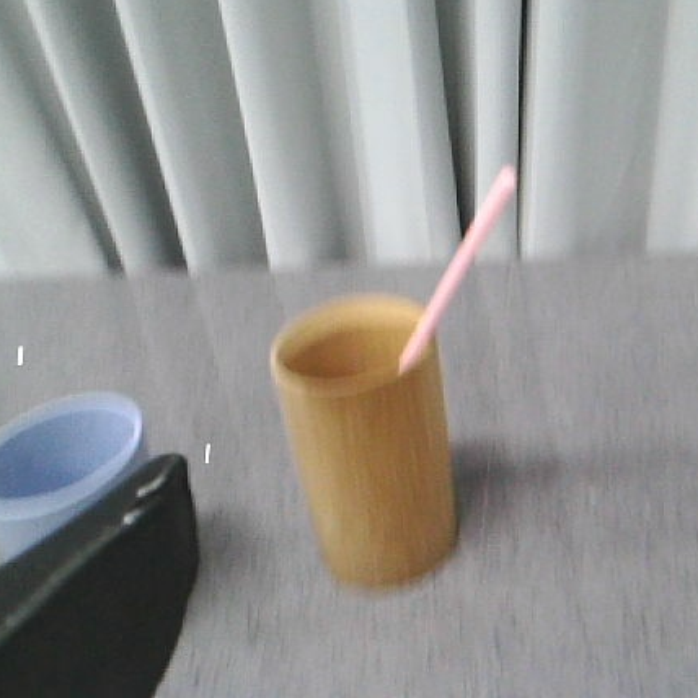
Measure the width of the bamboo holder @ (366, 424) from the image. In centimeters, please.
7.7 cm
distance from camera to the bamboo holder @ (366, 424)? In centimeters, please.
37.2 cm
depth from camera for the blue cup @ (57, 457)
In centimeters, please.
42.0 cm
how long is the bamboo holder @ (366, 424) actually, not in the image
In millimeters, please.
150 mm
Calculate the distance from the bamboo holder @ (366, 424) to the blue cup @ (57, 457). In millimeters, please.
173 mm
